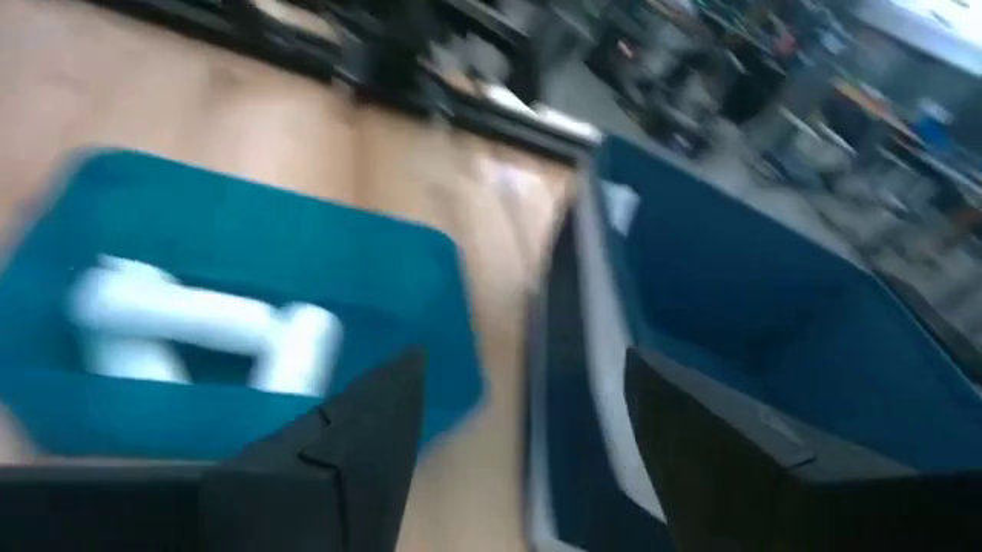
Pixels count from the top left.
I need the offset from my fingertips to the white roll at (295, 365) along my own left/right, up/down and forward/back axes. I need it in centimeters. 10.5 centimetres left, 6.9 centimetres down, 11.5 centimetres forward
